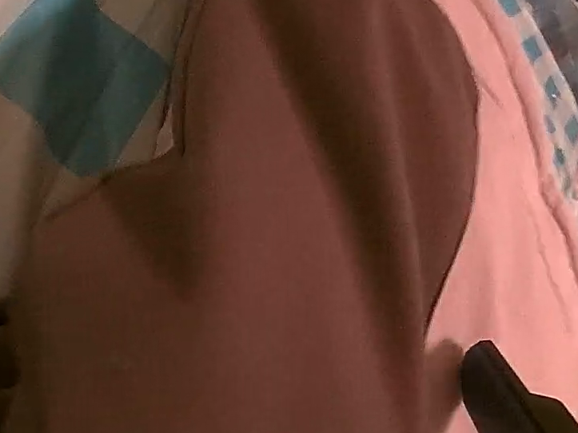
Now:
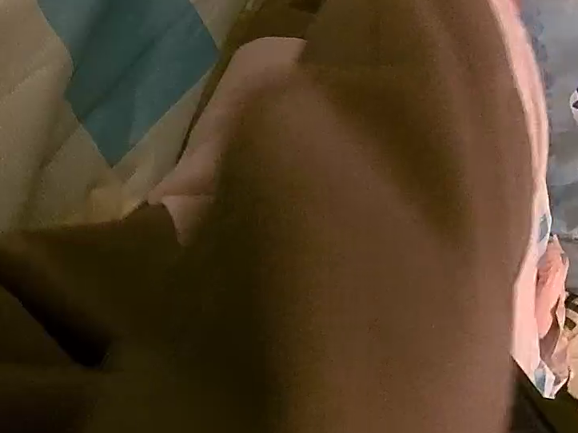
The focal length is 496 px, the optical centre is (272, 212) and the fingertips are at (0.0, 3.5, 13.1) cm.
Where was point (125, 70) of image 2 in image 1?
[90, 109]
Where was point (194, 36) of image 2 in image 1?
[143, 59]
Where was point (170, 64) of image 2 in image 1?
[128, 88]
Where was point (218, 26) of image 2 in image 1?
[163, 43]
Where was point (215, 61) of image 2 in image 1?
[168, 72]
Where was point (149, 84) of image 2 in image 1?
[113, 111]
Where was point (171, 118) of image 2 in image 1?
[138, 125]
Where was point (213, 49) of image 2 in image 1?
[162, 64]
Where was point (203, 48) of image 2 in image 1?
[154, 66]
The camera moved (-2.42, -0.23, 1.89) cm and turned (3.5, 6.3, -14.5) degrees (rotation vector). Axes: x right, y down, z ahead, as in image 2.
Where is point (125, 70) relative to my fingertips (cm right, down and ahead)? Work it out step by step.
In image 1: (90, 109)
Lens distortion: significant, but it mostly cancels in the depth
Without the rotation = (90, 109) rotated by (-3.5, -6.3, 14.5) degrees = (58, 86)
Shift in x = 58 − 125 = -67 px
Pixels from centre = 58 − 272 = -214 px
Depth = (focal length × move right − pixels from centre × move ahead) ÷ shift = (496 × (-2.42) − (-214) × 1.89) ÷ (-67) = (-1200.32 − (-404.46)) ÷ (-67) = -795.86 ÷ (-67) = 11.9 cm
Right of the camera ≈ -3.7 cm
Down from the camera ≈ -3.6 cm
From the fingertips = (right, down, depth) − fingertips = (-3.7, -3.6, 11.9) − (0.0, 3.5, 13.1) = (-3.7, -7.1, -1.2) cm
Would closing now pinch that exact spot? no
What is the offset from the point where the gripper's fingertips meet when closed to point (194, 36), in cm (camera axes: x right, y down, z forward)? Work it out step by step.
In image 1: (143, 59)
Lens distortion: significant, but it mostly cancels in the depth
Without the rotation = (143, 59) rotated by (-3.5, -6.3, 14.5) degrees = (126, 53)
Shift in x = 126 − 194 = -68 px
Pixels from centre = 126 − 272 = -146 px
Depth = (focal length × move right − pixels from centre × move ahead) ÷ shift = (496 × (-2.42) − (-146) × 1.89) ÷ (-68) = (-1200.32 − (-275.94)) ÷ (-68) = -924.38 ÷ (-68) = 13.6 cm
Right of the camera ≈ -2.2 cm
Down from the camera ≈ -5.1 cm
From the fingertips = (right, down, depth) − fingertips = (-2.2, -5.1, 13.6) − (0.0, 3.5, 13.1) = (-2.2, -8.6, 0.5) cm
Would closing now pinch that exact spot? no
